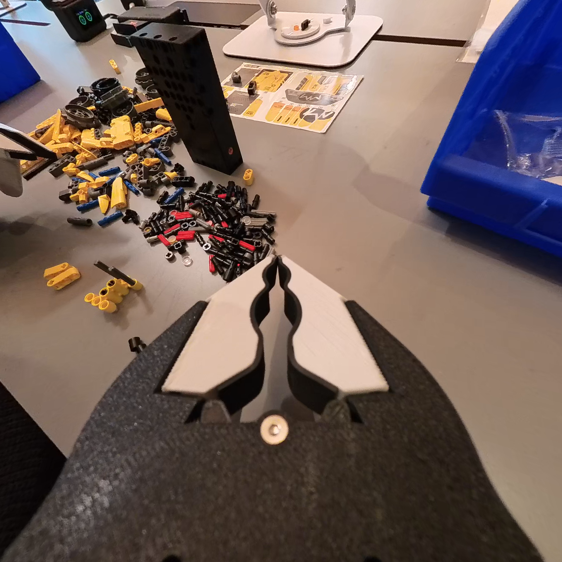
Operator: How far away from the viewer does the point at (350, 181) sit (inches)? A rough figure will do. Say it as you would aloud.
Robot: Nine inches.
Operator: In this picture, how far from the camera is the point at (198, 158) (inches)? A rough figure will do. Say it as you would aloud.
Robot: Ten inches.
Operator: how far is it the point at (32, 244) to the point at (275, 311)
In inches, please. A rough figure will do. Say it as you would aloud.
Robot: Ten inches.
Operator: Along the viewing direction, how far away is the point at (454, 161) (inches)? A rough figure will do. Say it as you would aloud.
Robot: Six inches.
Operator: Can you tell if the point at (144, 61) is closer to the camera than the point at (174, 160)?
Robot: Yes.
